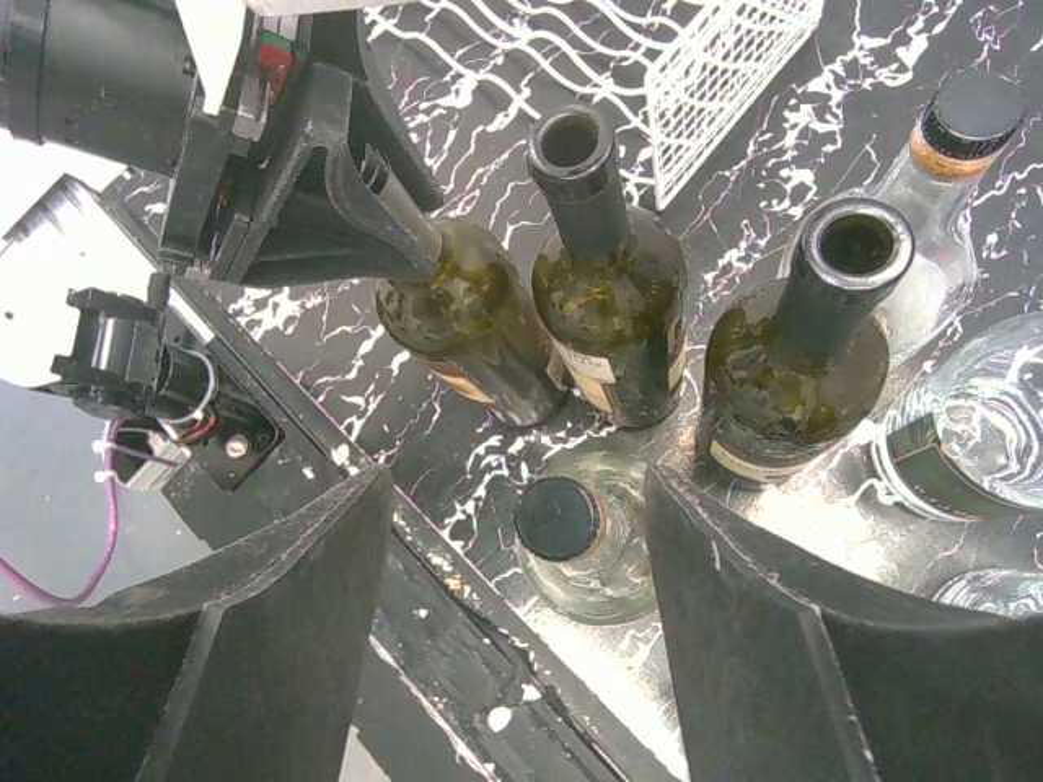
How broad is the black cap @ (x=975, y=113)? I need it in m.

0.027 m

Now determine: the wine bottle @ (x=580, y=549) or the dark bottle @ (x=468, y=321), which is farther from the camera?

the dark bottle

